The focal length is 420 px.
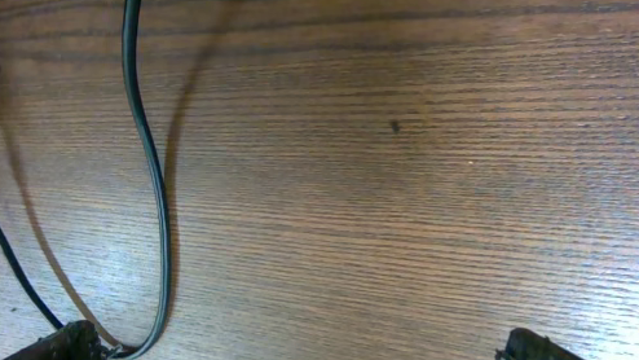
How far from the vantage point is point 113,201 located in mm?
198

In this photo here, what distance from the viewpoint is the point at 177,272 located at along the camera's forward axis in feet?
0.641

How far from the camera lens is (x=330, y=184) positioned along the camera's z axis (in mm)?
162

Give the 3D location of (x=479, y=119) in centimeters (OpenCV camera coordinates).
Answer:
(5.3, -2.0, 14.0)

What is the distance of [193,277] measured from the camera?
19.3 cm

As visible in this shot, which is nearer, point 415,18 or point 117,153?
point 415,18

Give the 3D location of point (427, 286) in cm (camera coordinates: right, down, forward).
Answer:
(4.1, 4.0, 15.8)

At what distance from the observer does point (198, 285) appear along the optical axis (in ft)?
0.634

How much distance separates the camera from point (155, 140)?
18.3 cm

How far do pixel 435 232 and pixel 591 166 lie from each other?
0.173 ft

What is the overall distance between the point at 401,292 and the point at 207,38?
12.4 cm

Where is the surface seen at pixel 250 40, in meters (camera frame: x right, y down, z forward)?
(-0.026, -0.052, 0.159)

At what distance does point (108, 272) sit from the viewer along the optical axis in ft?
0.689

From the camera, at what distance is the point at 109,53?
7.10 inches

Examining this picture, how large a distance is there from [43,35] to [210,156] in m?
0.100

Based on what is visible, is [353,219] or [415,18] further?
[353,219]

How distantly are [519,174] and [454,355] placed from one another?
74 mm

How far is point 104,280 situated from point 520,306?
194 mm

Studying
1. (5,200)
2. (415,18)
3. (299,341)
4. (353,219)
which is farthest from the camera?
(5,200)

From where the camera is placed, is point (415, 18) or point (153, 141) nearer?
point (415, 18)

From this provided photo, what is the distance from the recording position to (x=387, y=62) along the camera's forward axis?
14.6 centimetres

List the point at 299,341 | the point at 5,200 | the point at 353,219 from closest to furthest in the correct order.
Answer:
the point at 353,219, the point at 299,341, the point at 5,200

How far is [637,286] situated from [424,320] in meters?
0.069
